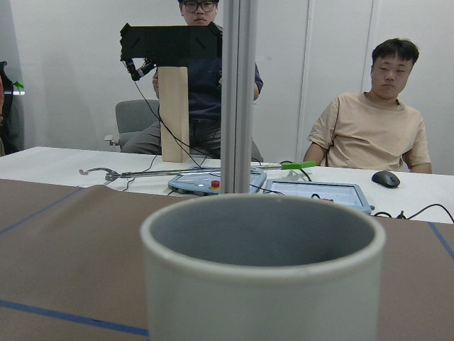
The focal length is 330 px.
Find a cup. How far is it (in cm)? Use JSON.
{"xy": [245, 268], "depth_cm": 8.4}
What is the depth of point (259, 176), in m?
1.146
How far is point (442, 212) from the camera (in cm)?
95.6
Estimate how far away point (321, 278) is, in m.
0.086
